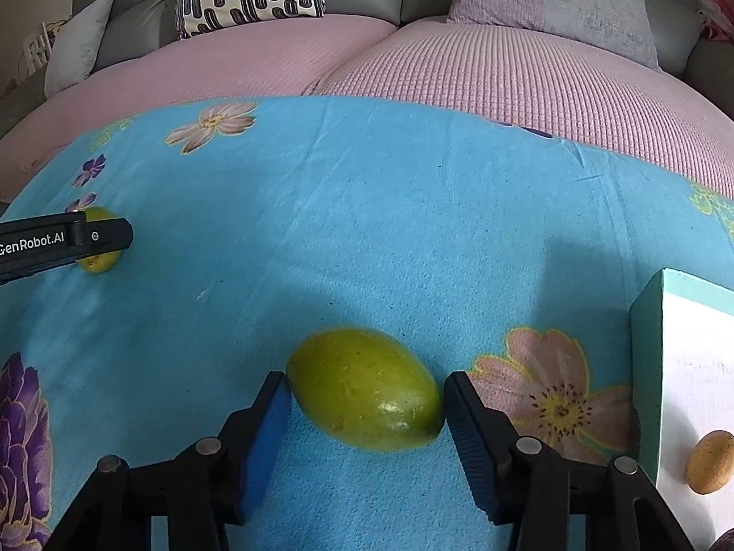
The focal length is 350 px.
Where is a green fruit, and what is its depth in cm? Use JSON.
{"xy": [361, 385], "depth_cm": 9.7}
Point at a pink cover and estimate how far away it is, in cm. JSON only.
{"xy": [562, 87], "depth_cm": 27.2}
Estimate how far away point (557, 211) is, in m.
0.17
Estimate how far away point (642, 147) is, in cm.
23.2
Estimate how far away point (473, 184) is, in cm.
18.4
